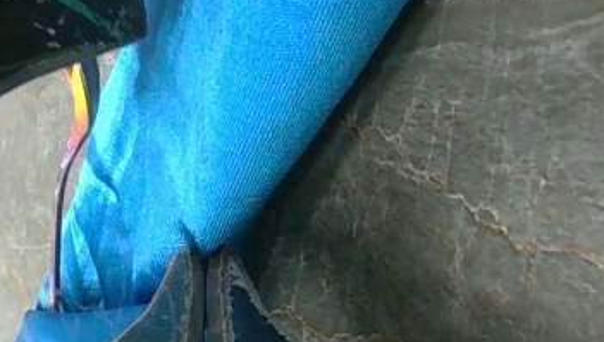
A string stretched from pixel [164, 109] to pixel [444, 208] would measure 3 inches.
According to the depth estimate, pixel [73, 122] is 12 inches from the camera.
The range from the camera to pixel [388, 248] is 5 inches.
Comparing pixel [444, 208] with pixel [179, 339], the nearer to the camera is pixel [179, 339].
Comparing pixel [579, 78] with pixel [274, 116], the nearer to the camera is pixel [579, 78].
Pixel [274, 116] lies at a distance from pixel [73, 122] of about 8 inches.
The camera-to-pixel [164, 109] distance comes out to 7 inches.
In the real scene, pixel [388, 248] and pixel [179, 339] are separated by 2 inches, point to point.
